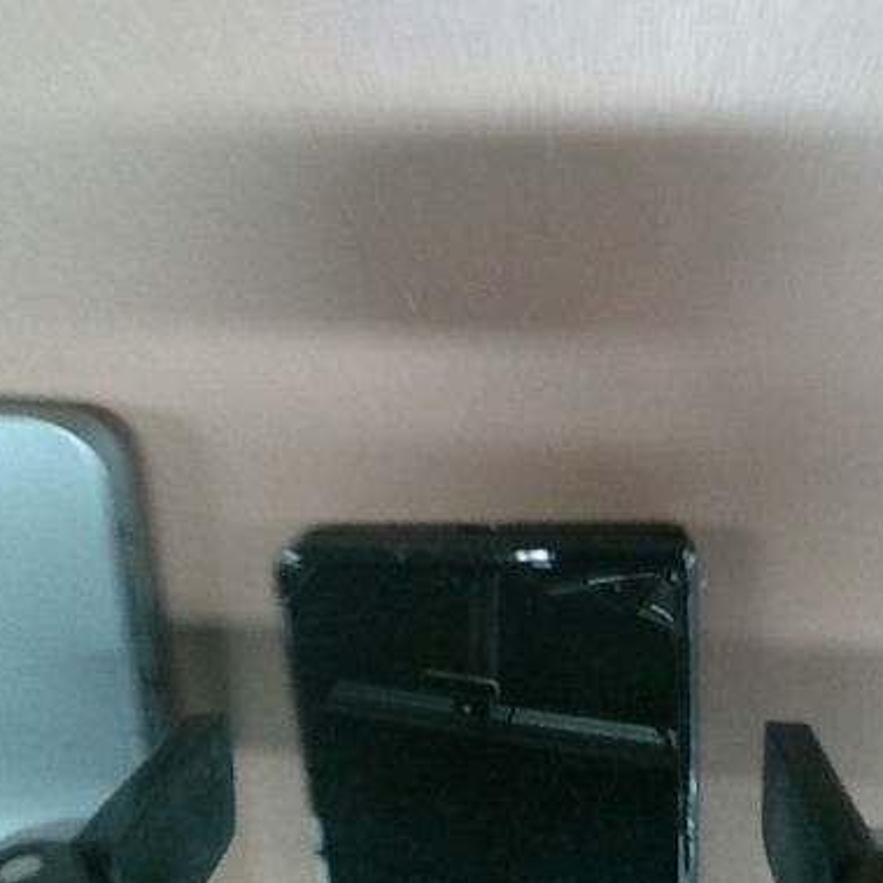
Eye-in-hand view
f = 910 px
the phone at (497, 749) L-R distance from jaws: left 1 millimeter
